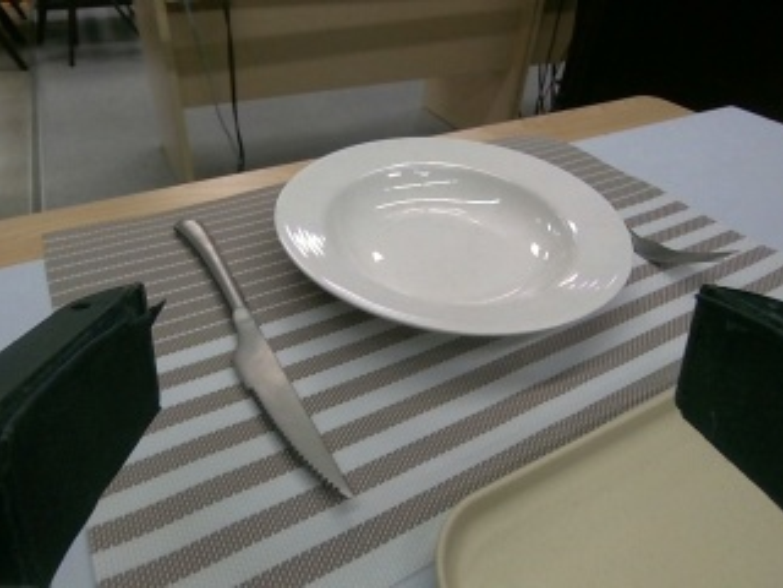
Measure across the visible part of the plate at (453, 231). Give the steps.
Physical size ≈ 20.7 cm
Edge pixels: (274, 206), (632, 266)
Apparent size = sqrt((632 - 274)^2 + (266 - 206)^2) = 363 px
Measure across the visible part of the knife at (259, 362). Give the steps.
Physical size ≈ 2.2 cm
Edge pixels: (237, 375), (275, 353)
Apparent size = sqrt((275 - 237)^2 + (375 - 353)^2) = 44 px
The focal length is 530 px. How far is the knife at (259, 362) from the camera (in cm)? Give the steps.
Distance = focal length * physical size / apparent size = 530 * 2.2 / 44 = 26.5 cm
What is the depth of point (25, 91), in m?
2.424
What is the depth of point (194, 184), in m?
0.457
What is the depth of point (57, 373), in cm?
6.5
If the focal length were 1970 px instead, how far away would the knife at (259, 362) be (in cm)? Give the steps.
Distance = focal length * physical size / apparent size = 1970 * 2.2 / 44 = 98.5 cm
